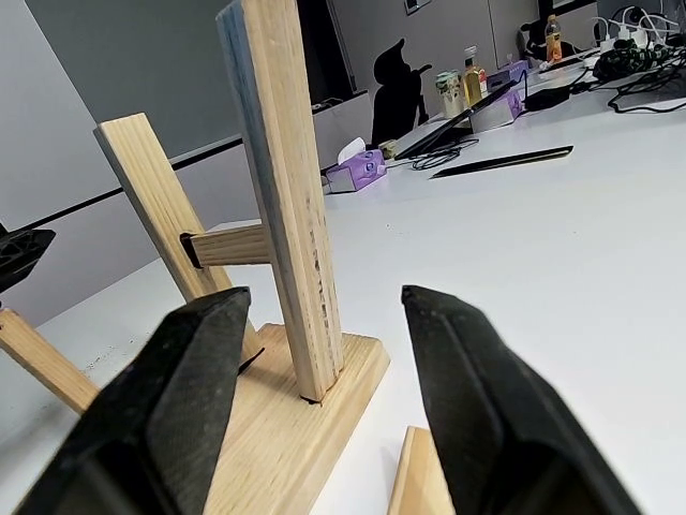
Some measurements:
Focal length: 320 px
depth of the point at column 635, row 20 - 91.0 cm.
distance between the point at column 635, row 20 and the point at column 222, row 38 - 135.8 cm.
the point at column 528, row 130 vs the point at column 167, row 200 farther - The point at column 528, row 130.
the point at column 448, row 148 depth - 77.6 cm.
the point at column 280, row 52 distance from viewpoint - 13.7 cm.
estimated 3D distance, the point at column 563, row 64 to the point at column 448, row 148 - 90.4 cm.
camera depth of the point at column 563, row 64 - 123.4 cm.
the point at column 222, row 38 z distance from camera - 13.2 cm.
